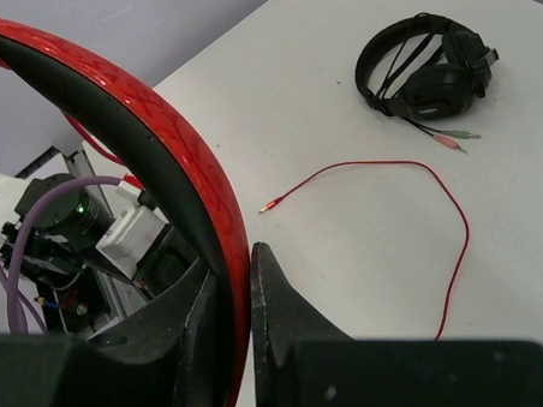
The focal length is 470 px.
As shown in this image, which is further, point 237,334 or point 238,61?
point 238,61

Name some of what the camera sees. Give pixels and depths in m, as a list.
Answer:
- headband [117, 84]: 0.109 m

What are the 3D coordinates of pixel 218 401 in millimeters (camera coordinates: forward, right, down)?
(117, -13, 50)

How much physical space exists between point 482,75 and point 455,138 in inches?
3.28

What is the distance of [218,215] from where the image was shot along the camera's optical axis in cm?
11.1

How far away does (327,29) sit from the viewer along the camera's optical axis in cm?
82.0

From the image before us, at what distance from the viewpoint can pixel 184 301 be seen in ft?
0.319

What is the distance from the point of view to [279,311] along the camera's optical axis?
0.094 meters

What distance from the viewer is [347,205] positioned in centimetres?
62.0

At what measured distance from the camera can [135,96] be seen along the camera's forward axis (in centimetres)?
10.9

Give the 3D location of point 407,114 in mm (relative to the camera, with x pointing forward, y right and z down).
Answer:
(630, 182, -119)

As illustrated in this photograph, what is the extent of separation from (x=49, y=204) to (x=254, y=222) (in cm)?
29.9

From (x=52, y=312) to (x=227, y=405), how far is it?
2.205ft

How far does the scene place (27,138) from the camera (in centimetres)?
89.3

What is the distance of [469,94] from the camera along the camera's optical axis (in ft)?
1.914

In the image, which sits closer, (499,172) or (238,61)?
(499,172)

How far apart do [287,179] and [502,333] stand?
335 mm

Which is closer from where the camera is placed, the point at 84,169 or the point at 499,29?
the point at 499,29
